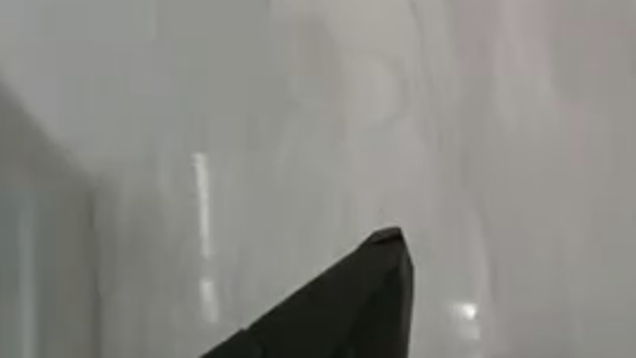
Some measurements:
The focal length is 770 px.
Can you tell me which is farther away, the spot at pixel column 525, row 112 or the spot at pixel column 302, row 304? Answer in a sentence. I think the spot at pixel column 525, row 112.
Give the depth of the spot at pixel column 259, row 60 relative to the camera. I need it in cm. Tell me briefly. About 28.7 centimeters from the camera.
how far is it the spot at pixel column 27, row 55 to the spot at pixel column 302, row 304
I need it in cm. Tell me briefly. 24.6 centimeters
